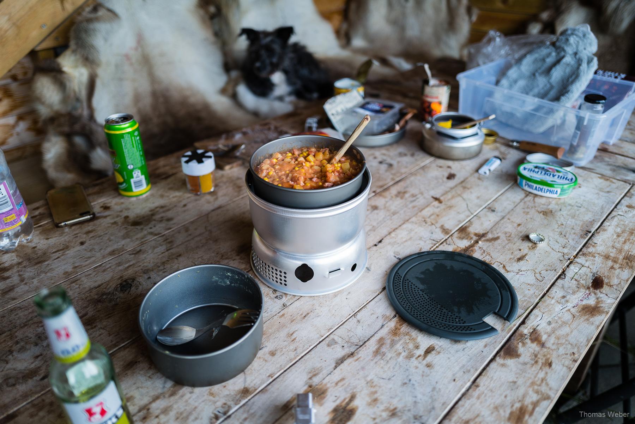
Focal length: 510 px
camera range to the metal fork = 69 cm
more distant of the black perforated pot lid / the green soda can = the green soda can
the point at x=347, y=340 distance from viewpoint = 71 cm
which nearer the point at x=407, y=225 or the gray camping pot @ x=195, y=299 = the gray camping pot @ x=195, y=299
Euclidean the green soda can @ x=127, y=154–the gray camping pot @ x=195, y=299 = 36 cm
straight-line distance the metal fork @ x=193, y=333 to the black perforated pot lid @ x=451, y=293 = 38 cm
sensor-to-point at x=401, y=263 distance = 83 cm
